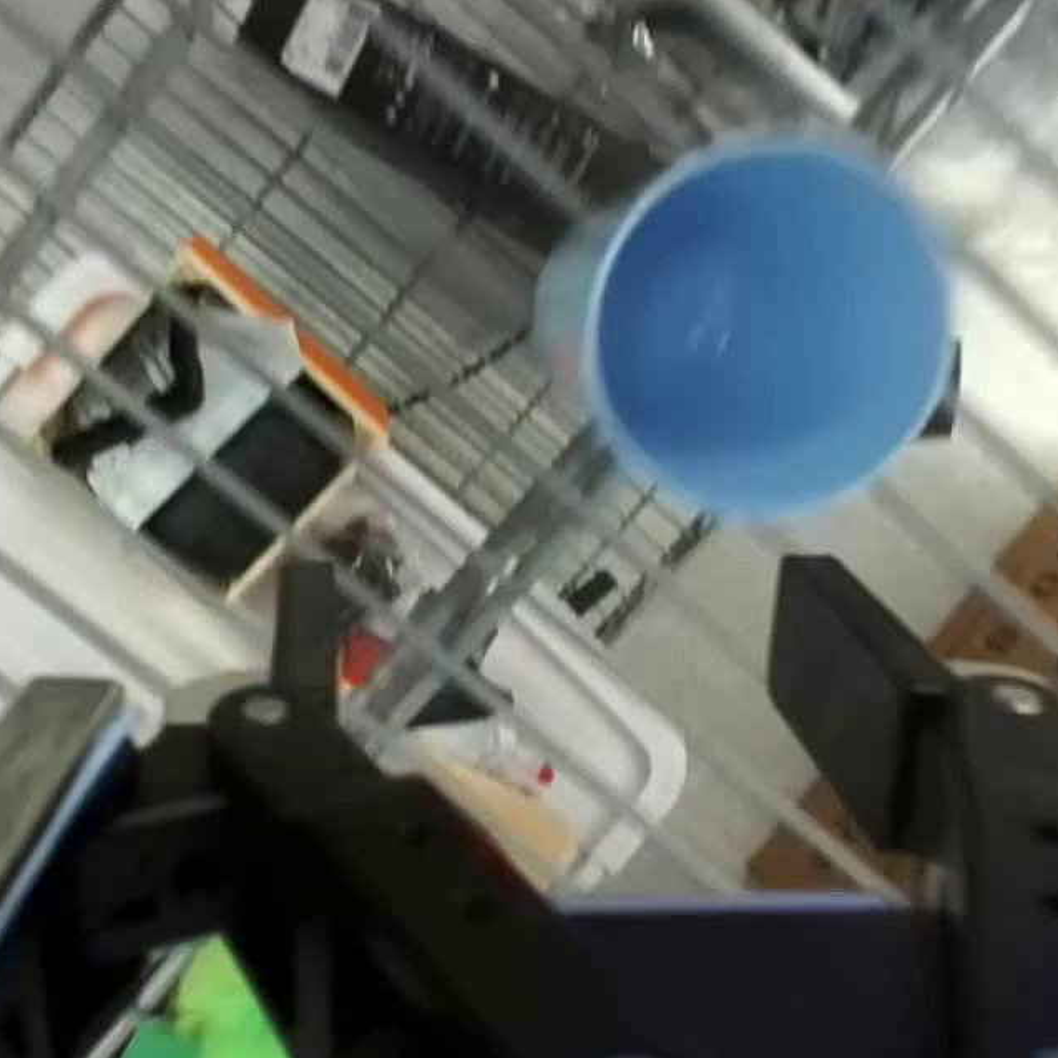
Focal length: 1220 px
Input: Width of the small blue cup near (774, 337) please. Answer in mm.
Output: I'd put it at 51 mm.
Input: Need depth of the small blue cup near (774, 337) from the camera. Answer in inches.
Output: Its depth is about 7.4 in.
